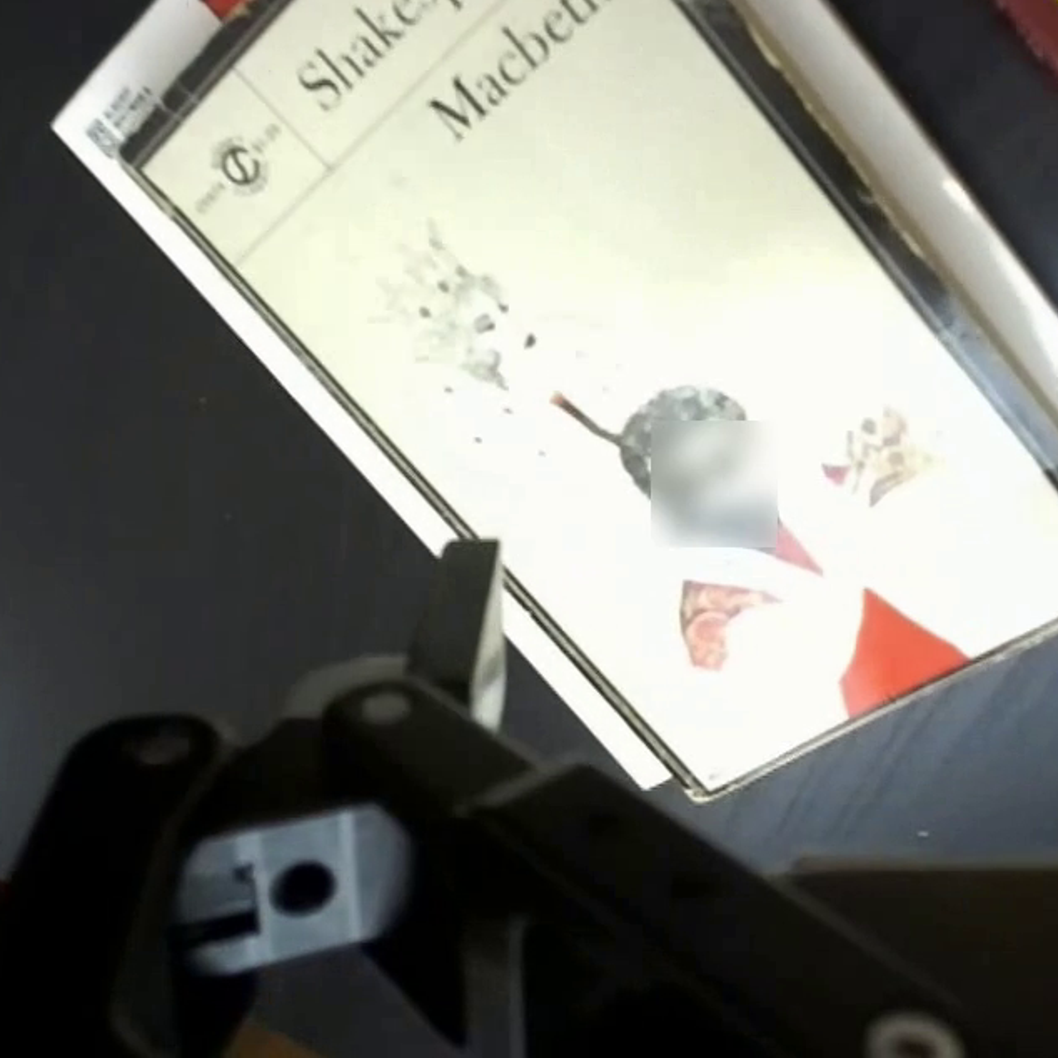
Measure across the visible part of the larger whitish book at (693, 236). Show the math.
Physical size ≈ 13.5 cm
Edges: (392, 505), (874, 76)
Apparent size = √((874 − 392)² + (505 − 76)²) = 645 px
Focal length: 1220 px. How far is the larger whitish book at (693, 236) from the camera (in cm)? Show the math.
Distance = focal length × physical size ÷ apparent size = 1220 × 13.5 ÷ 645 = 25.5 cm
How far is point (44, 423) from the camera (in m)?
0.290
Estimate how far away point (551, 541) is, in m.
0.270
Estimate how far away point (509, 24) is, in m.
0.228
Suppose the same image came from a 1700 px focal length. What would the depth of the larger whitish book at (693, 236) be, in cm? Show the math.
Distance = focal length × physical size ÷ apparent size = 1700 × 13.5 ÷ 645 = 35.6 cm
